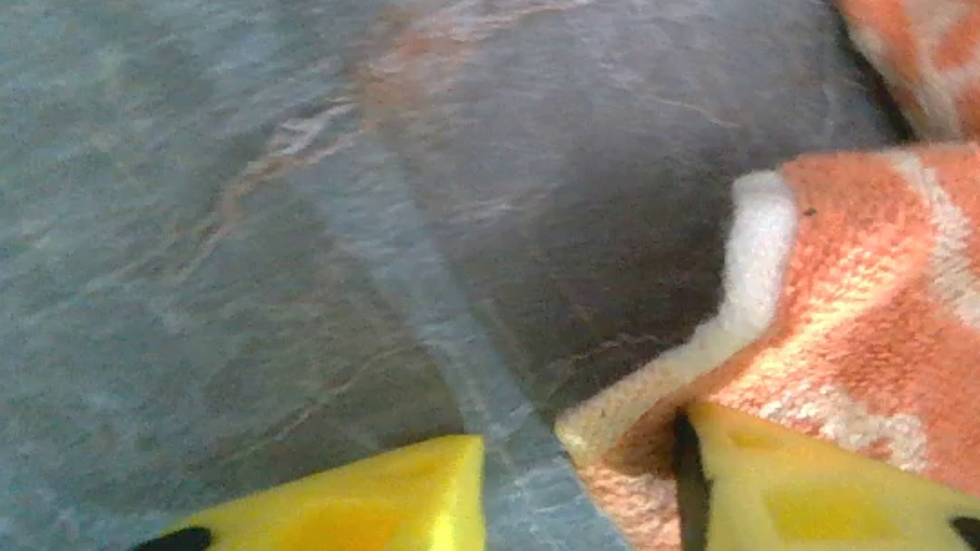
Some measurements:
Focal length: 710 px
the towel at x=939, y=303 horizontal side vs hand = right
